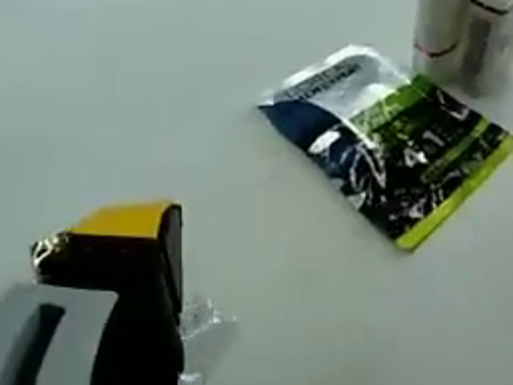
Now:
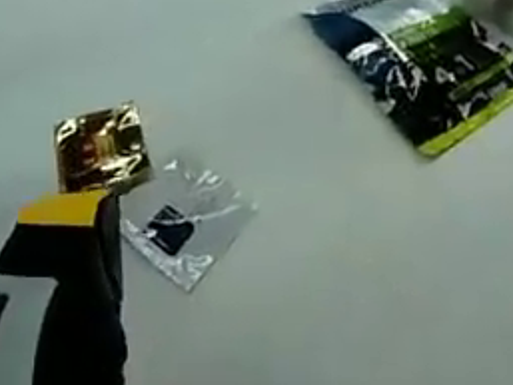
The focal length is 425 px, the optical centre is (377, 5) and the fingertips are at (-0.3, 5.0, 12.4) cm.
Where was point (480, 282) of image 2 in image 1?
[473, 370]
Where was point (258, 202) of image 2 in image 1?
[237, 314]
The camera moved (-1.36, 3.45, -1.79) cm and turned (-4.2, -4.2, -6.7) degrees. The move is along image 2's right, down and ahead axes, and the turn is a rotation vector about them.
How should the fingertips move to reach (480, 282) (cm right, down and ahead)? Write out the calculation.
Same point in image 1: (473, 370)
Lens distortion: too large to triangulate
Depth by eye ≈ 17.8 cm
Right of the camera ≈ 5.2 cm
Down from the camera ≈ 14.0 cm
From the fingertips = (right, down, depth) - fingertips = (5.2, 14.0, 17.8) - (-0.3, 5.0, 12.4) = (5.5, 9.0, 5.4) cm
Between the fingers? no
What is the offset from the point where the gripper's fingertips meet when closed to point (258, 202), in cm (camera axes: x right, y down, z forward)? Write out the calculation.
Same point in image 1: (237, 314)
Lens distortion: too large to triangulate
Depth by eye ≈ 20.3 cm
Right of the camera ≈ -6.4 cm
Down from the camera ≈ 10.5 cm
From the fingertips = (right, down, depth) - fingertips = (-6.4, 10.5, 20.3) - (-0.3, 5.0, 12.4) = (-6.1, 5.5, 7.9) cm
Between the fingers? no
